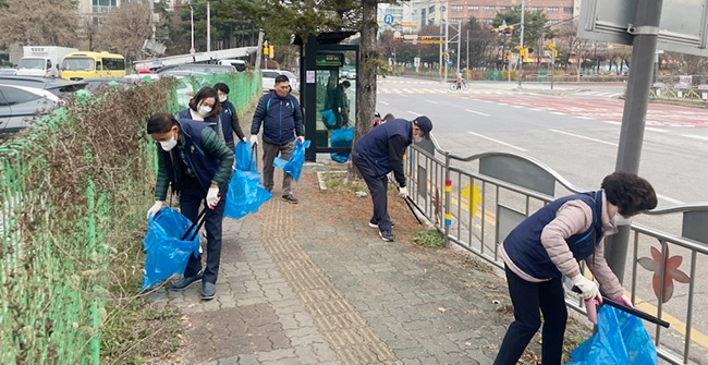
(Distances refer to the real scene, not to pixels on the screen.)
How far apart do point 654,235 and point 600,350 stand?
2.85 ft

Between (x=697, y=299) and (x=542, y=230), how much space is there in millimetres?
2863

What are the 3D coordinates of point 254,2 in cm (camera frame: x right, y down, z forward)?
(-150, -270, 894)

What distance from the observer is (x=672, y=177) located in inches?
433

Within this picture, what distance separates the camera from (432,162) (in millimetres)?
7055

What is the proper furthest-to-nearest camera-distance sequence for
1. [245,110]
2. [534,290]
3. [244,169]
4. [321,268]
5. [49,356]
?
[245,110] > [244,169] > [321,268] > [534,290] > [49,356]

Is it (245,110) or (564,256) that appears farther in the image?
(245,110)

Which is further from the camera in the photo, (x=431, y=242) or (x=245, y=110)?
(x=245, y=110)

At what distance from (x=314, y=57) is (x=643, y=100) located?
25.2 feet

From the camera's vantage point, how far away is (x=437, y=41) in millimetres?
76062

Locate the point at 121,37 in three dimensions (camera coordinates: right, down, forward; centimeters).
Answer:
(-2059, -1283, 5262)

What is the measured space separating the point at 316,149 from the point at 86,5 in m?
79.5

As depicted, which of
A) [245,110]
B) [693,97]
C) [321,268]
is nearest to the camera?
[321,268]

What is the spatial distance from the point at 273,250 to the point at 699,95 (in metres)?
35.9

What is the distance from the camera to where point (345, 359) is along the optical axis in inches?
150

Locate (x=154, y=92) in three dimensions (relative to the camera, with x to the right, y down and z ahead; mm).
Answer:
(-2427, -1098, 7219)

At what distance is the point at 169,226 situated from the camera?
4691 millimetres

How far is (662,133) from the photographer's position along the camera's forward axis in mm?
17938

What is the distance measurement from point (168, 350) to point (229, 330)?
0.46 metres

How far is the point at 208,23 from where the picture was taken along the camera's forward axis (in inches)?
1966

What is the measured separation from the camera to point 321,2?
30.3 feet

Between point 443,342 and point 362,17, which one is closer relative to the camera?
point 443,342

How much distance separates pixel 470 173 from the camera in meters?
5.56
